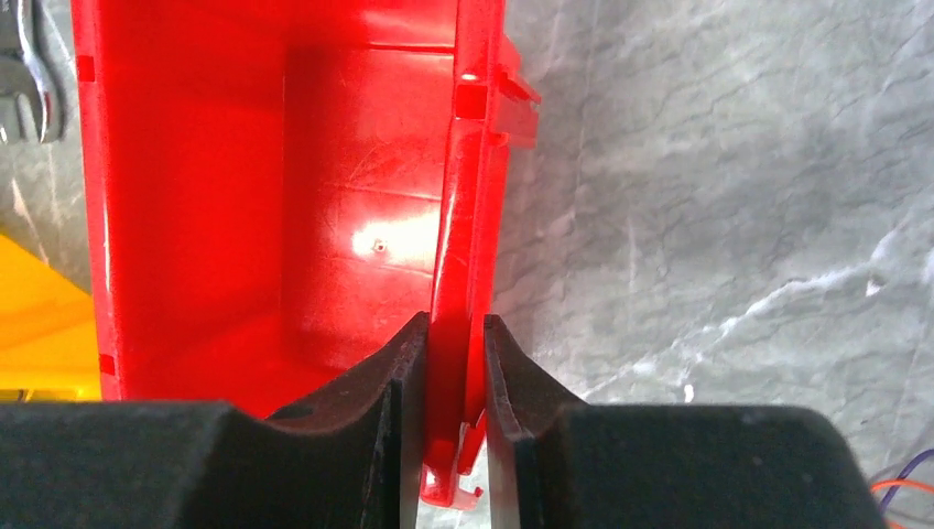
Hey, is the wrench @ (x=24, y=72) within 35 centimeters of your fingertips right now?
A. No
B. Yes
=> B
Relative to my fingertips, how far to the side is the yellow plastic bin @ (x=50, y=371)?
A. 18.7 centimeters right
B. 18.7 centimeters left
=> B
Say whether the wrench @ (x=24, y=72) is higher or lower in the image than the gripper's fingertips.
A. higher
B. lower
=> A
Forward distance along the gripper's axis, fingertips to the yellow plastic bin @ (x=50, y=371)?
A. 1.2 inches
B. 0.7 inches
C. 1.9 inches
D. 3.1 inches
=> B
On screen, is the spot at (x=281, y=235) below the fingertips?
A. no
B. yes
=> A
